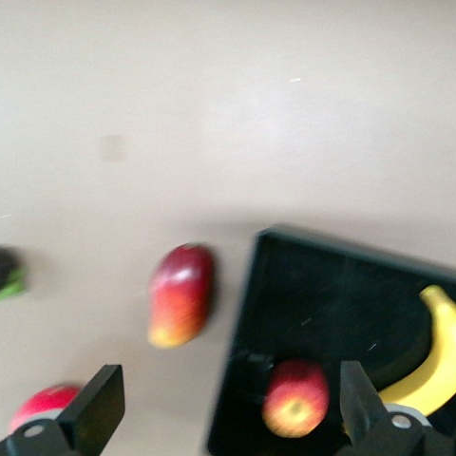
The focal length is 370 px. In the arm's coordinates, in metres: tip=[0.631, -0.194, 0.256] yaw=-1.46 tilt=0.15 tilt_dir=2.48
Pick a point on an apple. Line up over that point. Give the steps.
Apple: at (295, 404)
Spot straight below the gripper: (272, 242)
Error right in the picture ≈ 0.027 m
Error up in the picture ≈ -0.160 m
Picture right, in the arm's axes = (cos(yaw), sin(yaw)) = (cos(-1.46), sin(-1.46)) = (0.111, -0.994)
Picture up, in the arm's axes = (-sin(yaw), cos(yaw)) = (0.994, 0.111)
Move = error right · picture right + error up · picture up = 0.027 · (0.111, -0.994) + (-0.160) · (0.994, 0.111) = (-0.156, -0.045) m
Target = tip + move = (0.631, -0.194) + (-0.156, -0.045) = (0.475, -0.239) m
Length of the move = √((-0.156)² + (-0.045)²) = 0.162 m
Lined up before the move (within 0.02 m)? 0.162 ≥ 0.02, so no
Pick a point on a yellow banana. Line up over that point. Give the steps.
Yellow banana: at (432, 384)
Spot straight below the gripper: (272, 242)
Error right in the picture ≈ 0.169 m
Error up in the picture ≈ -0.139 m
Picture right, in the arm's axes = (cos(yaw), sin(yaw)) = (cos(-1.46), sin(-1.46)) = (0.111, -0.994)
Picture up, in the arm's axes = (-sin(yaw), cos(yaw)) = (0.994, 0.111)
Move = error right · picture right + error up · picture up = 0.169 · (0.111, -0.994) + (-0.139) · (0.994, 0.111) = (-0.119, -0.183) m
Target = tip + move = (0.631, -0.194) + (-0.119, -0.183) = (0.512, -0.377) m
Length of the move = √((-0.119)² + (-0.183)²) = 0.218 m
Lined up before the move (within 0.02 m)? 0.218 ≥ 0.02, so no
